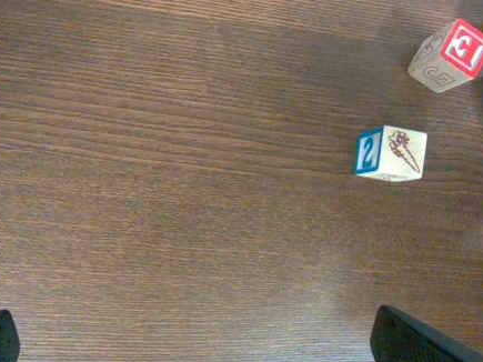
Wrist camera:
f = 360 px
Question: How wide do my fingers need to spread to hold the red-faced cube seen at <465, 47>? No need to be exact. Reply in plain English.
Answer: 0.04 metres or so.

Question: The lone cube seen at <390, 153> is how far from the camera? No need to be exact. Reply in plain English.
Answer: Looks like 0.23 metres.

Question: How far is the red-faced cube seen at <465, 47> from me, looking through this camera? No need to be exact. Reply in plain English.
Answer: Roughly 0.24 metres from the viewpoint.

